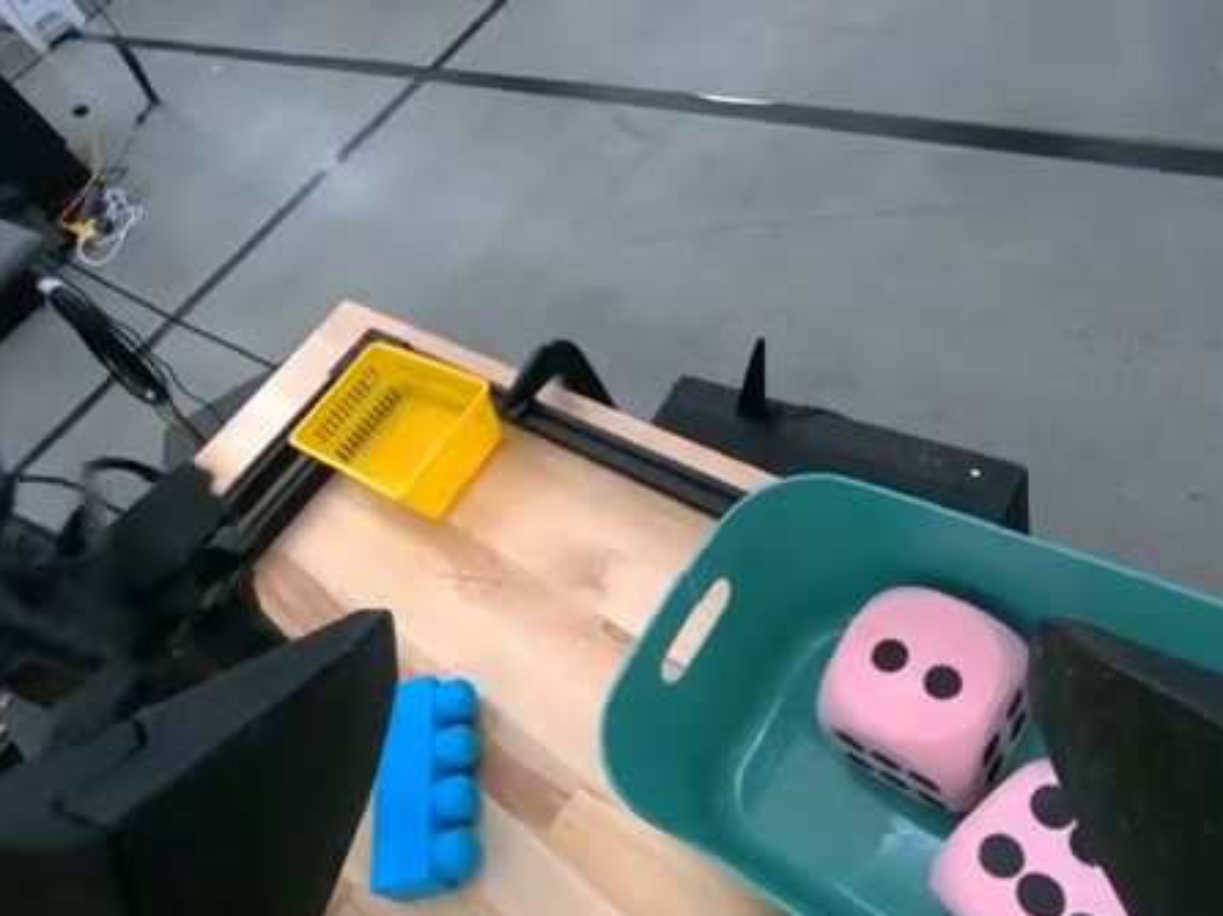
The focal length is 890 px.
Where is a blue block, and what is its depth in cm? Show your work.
Pixel: (429, 793)
Edge pixels: (426, 678), (426, 895)
Size in the image = 895 - 678 = 217 px
Physical size ≈ 13.0 cm
Distance from the camera = focal length * physical size / size in the image = 890 * 13.0 / 217 = 53.3 cm
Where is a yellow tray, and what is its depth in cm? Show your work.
Pixel: (398, 426)
Edge pixels: (368, 487), (436, 362)
Size in the image = sqrt((436 - 368)^2 + (487 - 362)^2) = 142 px
Physical size ≈ 12.0 cm
Distance from the camera = focal length * physical size / size in the image = 890 * 12.0 / 142 = 75.2 cm
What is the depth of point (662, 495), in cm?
63.0
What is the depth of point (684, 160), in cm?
237.7
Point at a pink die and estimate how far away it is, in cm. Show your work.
Pixel: (922, 714)
Edge pixels: (836, 648), (1015, 738)
Size in the image = sqrt((1015 - 836)^2 + (738 - 648)^2) = 200 px
Physical size ≈ 8.9 cm
Distance from the camera = focal length * physical size / size in the image = 890 * 8.9 / 200 = 39.6 cm
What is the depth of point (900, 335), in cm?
177.8
